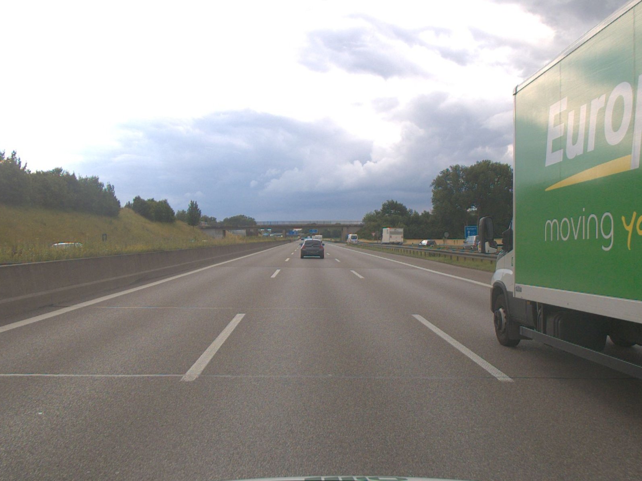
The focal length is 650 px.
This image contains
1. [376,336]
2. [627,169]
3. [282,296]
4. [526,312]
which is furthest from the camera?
[282,296]

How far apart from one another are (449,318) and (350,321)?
198cm

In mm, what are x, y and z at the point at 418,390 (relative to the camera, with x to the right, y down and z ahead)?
(993, 1461, 6616)

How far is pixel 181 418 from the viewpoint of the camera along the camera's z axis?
5.44m

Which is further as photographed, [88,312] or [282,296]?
[282,296]

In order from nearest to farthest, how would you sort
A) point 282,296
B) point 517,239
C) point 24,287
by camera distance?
1. point 517,239
2. point 24,287
3. point 282,296

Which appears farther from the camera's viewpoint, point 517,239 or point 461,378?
point 517,239

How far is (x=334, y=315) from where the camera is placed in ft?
41.9

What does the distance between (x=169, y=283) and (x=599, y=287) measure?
1686cm

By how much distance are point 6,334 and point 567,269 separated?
325 inches

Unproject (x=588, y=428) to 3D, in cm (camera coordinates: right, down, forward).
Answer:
(218, 146, 529)

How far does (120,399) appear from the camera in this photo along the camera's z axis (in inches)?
239

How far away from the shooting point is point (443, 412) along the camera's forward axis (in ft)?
18.9

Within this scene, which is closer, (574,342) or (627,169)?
(627,169)

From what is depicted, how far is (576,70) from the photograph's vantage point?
6.35m

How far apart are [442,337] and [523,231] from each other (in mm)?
2646

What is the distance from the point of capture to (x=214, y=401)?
606 centimetres

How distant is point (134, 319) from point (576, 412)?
8.42 meters

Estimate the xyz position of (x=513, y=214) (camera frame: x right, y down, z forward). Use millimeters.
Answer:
(2332, -306, 7843)

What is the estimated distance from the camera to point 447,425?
5358 millimetres

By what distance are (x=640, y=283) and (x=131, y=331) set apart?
7661mm

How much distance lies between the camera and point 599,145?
5836 mm

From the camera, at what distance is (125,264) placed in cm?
2034
